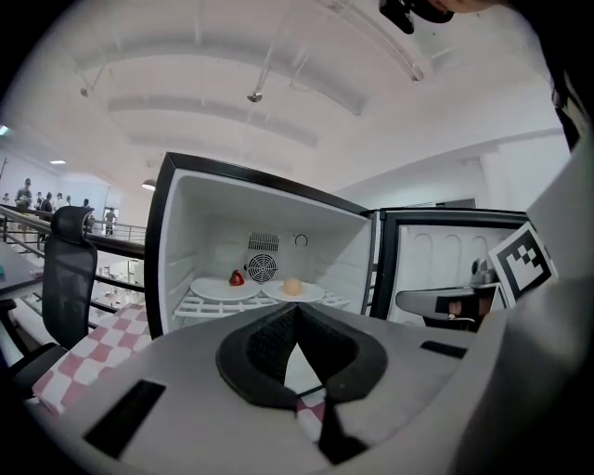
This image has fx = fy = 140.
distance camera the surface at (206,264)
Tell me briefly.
Depth: 32.1 cm.
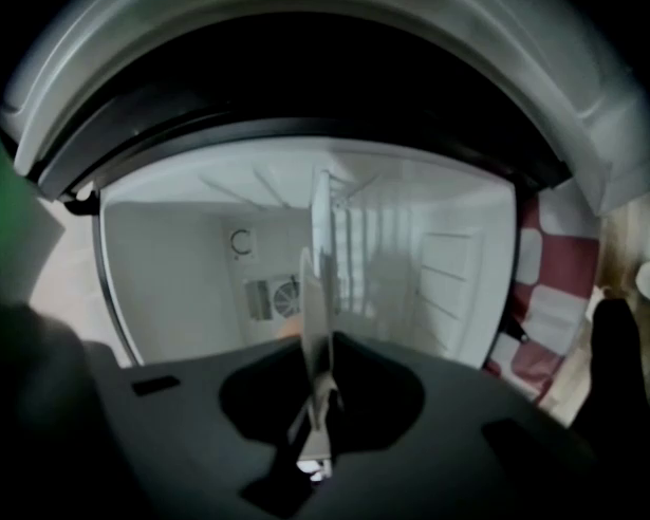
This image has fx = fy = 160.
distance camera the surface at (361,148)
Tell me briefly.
Depth: 8.3 cm.
